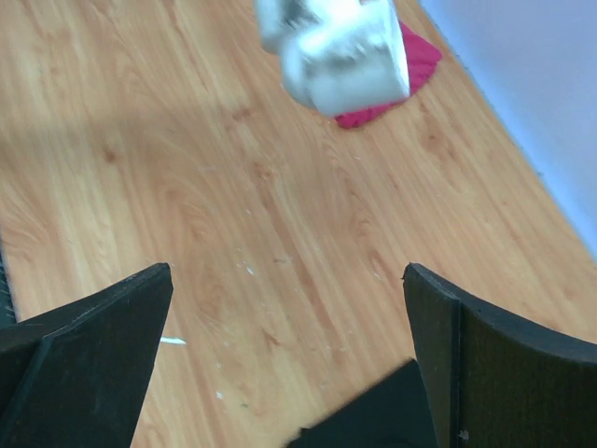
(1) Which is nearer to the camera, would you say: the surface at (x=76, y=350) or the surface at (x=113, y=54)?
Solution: The surface at (x=76, y=350).
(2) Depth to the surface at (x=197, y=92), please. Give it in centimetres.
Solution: 51.0 cm.
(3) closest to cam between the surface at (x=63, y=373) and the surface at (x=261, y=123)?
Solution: The surface at (x=63, y=373).
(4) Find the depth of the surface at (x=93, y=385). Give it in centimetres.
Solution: 9.5 cm.
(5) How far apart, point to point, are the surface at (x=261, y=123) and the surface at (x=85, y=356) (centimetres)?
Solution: 45.6 cm.
